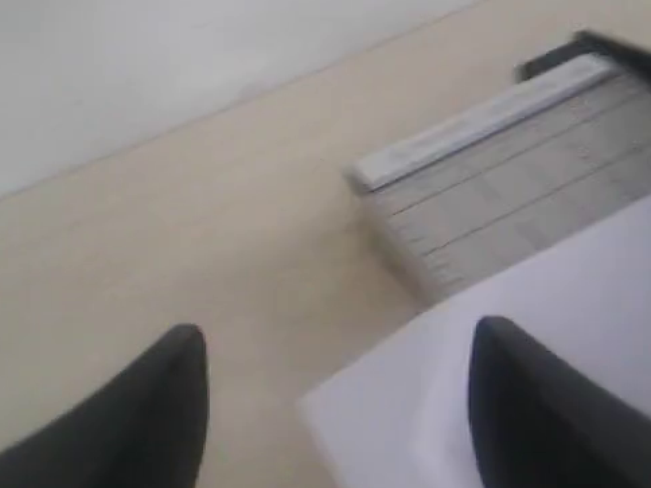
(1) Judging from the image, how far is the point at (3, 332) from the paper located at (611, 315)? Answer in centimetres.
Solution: It's about 31.5 cm.
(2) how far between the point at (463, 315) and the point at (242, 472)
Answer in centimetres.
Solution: I'd say 12.3 cm.
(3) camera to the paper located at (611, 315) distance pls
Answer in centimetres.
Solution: About 28.6 cm from the camera.
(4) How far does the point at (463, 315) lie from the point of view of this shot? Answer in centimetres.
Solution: 29.5 cm.
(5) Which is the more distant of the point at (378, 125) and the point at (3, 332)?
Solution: the point at (378, 125)
